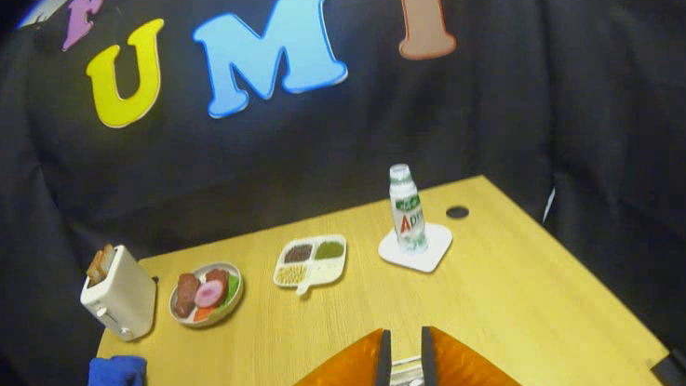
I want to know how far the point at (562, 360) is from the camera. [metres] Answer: 0.269m
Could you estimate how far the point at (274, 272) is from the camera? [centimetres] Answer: 62.7cm
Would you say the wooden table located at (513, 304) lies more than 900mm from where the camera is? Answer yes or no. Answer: No
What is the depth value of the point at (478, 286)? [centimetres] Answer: 46.3cm
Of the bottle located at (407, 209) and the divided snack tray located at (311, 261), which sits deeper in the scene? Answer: The divided snack tray
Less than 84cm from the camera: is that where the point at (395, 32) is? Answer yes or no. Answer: Yes
